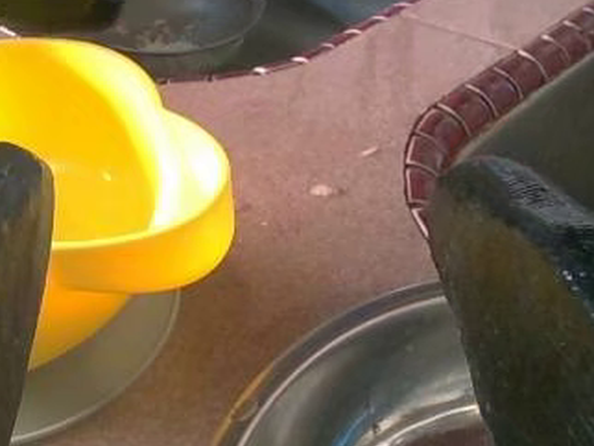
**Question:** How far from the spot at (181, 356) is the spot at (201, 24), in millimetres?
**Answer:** 537 millimetres

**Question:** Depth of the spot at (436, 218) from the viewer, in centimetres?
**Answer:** 10.7 centimetres

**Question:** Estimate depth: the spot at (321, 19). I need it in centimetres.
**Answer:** 66.8 centimetres

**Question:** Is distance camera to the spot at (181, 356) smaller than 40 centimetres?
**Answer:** Yes

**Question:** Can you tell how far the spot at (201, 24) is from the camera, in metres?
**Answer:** 0.695 metres

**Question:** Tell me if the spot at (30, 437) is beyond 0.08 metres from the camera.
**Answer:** Yes

